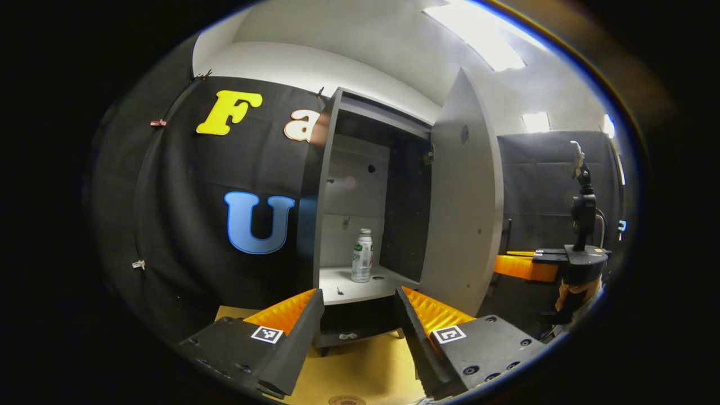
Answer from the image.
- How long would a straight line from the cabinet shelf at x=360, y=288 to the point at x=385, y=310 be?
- 0.274 m
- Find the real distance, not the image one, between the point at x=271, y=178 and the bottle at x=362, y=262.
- 0.553 m
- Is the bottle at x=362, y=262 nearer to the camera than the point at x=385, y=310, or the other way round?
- the bottle at x=362, y=262
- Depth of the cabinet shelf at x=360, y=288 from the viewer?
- 0.499 m
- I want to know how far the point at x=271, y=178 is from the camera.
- 0.723 m
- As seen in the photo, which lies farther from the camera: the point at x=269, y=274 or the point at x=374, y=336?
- the point at x=269, y=274
